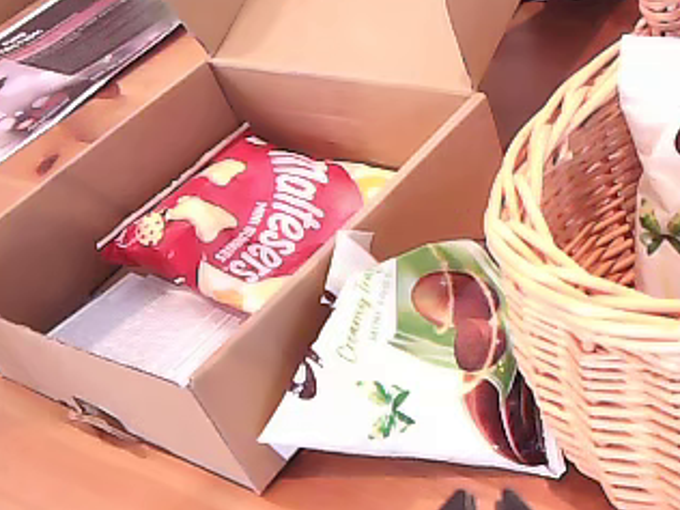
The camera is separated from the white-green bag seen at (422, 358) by 367 mm.
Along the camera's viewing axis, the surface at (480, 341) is 367 mm out.
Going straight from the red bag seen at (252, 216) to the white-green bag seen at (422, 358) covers 182 mm.
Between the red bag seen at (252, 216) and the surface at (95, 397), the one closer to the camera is the surface at (95, 397).
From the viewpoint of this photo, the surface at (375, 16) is 535 mm away.
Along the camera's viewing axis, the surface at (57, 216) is 549 mm out.
